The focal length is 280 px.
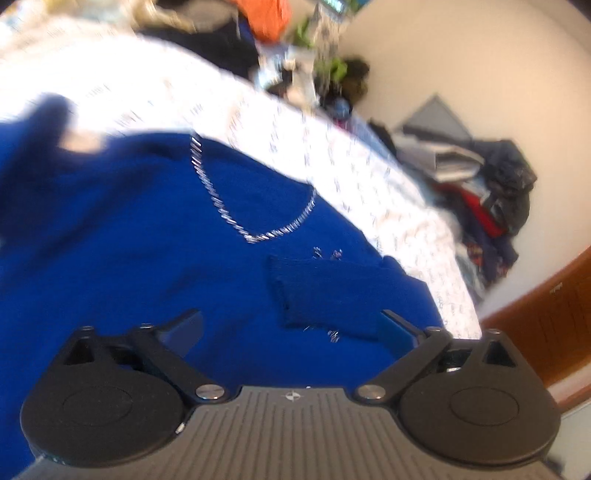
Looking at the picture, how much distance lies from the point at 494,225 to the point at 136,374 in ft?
5.98

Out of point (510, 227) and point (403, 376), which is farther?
point (510, 227)

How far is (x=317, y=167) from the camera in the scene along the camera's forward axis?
1.451 ft

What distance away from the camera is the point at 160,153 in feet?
0.75

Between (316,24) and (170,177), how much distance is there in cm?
227.1

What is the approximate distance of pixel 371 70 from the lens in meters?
2.31

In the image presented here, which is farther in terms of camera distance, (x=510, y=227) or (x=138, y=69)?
(x=510, y=227)

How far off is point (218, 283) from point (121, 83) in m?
0.30

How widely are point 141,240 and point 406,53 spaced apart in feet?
9.55

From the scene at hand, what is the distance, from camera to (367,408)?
5.4 cm

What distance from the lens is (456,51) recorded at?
1647 mm

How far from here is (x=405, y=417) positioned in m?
0.05

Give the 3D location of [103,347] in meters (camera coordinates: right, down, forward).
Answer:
(-0.063, 0.033, 0.072)

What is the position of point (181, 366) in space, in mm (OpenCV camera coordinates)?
(-32, 34, 70)

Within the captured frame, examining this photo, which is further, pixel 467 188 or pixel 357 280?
pixel 467 188

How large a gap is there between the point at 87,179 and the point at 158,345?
0.16m

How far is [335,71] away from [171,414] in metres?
2.64

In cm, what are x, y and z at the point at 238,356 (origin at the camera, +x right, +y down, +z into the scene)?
(-3.7, 7.6, 17.9)

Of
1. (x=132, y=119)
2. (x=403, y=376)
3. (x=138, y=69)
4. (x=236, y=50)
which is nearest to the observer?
(x=403, y=376)

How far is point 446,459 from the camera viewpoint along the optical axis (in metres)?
0.04

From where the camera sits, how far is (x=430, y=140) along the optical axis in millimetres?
1601

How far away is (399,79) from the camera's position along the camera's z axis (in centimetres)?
211.6

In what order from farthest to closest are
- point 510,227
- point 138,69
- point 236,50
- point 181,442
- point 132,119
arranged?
1. point 510,227
2. point 236,50
3. point 138,69
4. point 132,119
5. point 181,442
